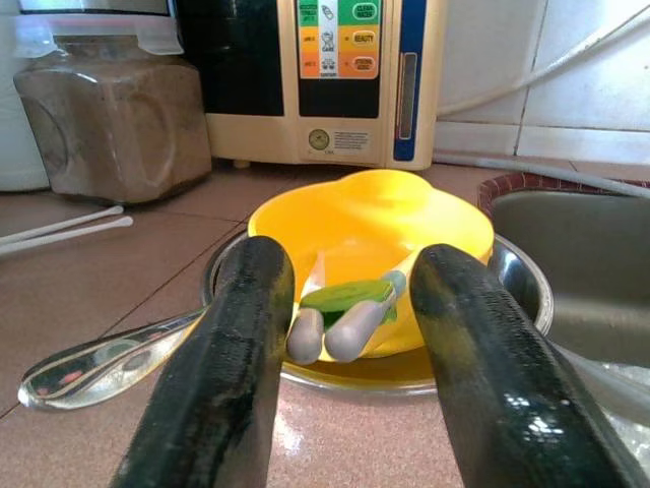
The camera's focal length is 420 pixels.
Q1. nearer the camera? the point at 148,329 or the point at 16,320
[A] the point at 148,329
[B] the point at 16,320
A1. A

Q2. For this image, determine the depth of the shallow metal dish at 522,285.
[A] 32.9 centimetres
[B] 7.3 centimetres
[C] 19.9 centimetres
[D] 12.1 centimetres
A2. C

Q3. Which of the two, the point at 568,210 or the point at 396,138, is further from the camera?
[A] the point at 396,138
[B] the point at 568,210
A3. B

Q4. Say the depth of the point at 61,311.
[A] 32.6 centimetres
[B] 22.4 centimetres
A4. B

Q5. What is the true 3D distance from the point at 568,210 to the shallow metal dish at 522,285?
[A] 26.9 centimetres
[B] 47.3 centimetres
[C] 15.3 centimetres
A5. A

Q6. How much is the distance from the point at 396,138 to the point at 148,329?
[A] 17.8 centimetres
[B] 28.7 centimetres
A6. B

